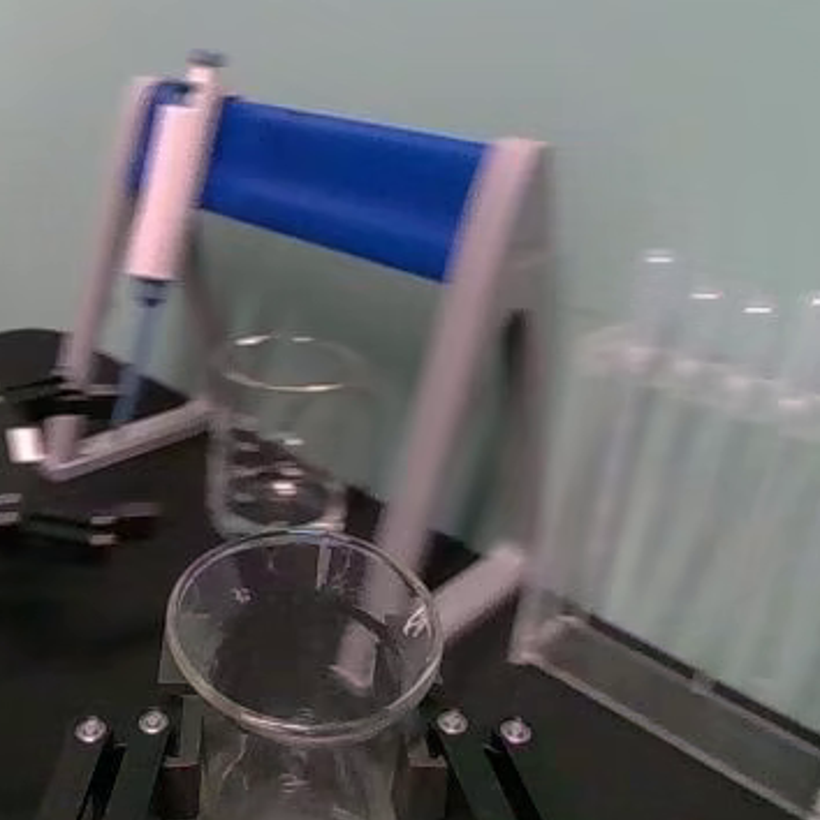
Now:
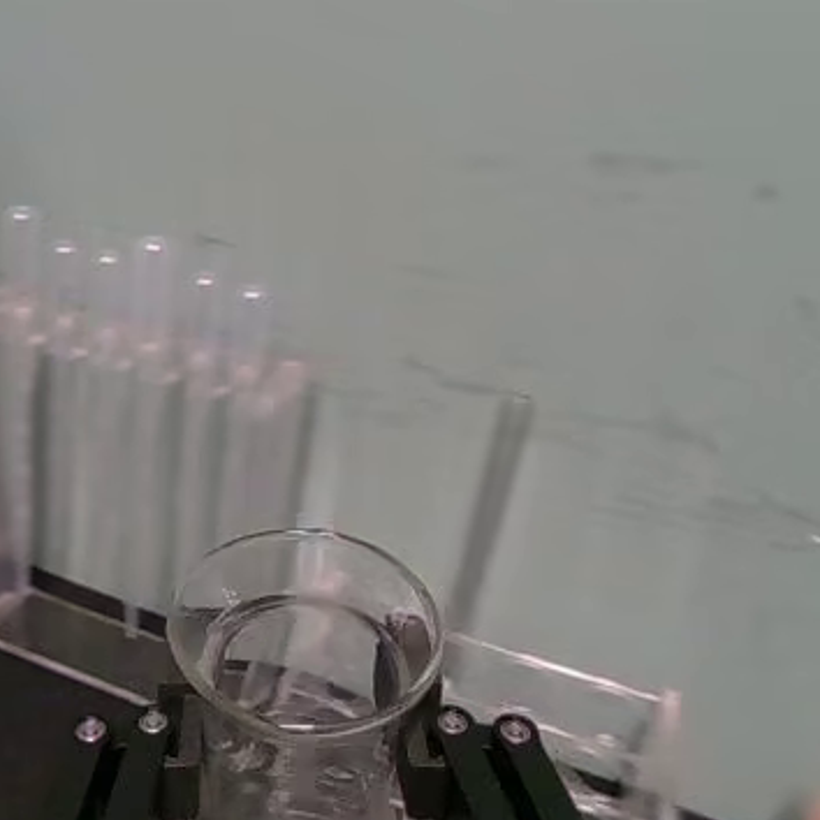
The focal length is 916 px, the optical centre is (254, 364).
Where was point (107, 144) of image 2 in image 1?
[741, 191]
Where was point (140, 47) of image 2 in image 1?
[802, 94]
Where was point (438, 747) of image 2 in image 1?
on the gripper
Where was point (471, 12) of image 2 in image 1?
out of view
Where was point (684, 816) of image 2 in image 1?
out of view
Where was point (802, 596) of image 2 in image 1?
out of view
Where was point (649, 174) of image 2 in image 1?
out of view
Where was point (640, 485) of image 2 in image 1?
out of view
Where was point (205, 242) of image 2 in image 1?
out of view
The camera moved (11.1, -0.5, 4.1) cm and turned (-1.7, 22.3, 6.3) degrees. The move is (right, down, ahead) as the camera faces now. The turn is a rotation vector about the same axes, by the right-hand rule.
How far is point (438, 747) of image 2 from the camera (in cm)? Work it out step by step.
In image 1: it moves with the camera, so can't triangulate
Depth ≈ 14.0 cm
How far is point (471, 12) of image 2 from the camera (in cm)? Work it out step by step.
In image 1: out of view, so can't triangulate
Depth ≈ 35.4 cm
